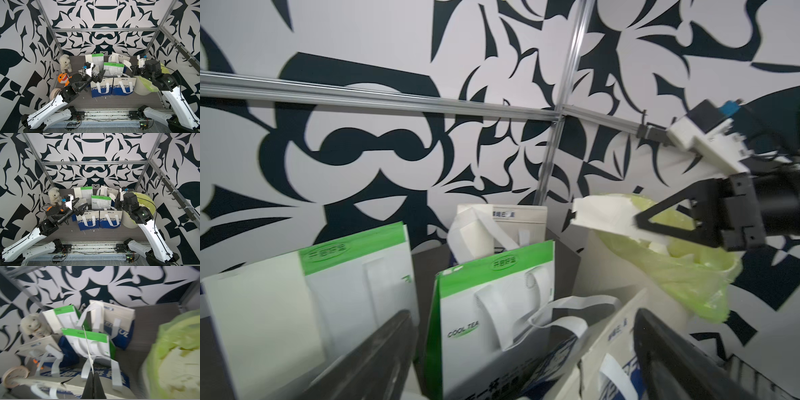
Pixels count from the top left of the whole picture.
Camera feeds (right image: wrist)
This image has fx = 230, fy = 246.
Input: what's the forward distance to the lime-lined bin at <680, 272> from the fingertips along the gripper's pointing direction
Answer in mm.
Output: Looks like 203 millimetres.
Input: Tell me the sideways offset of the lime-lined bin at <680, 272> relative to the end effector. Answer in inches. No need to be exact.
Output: My estimate is 10 inches to the right.
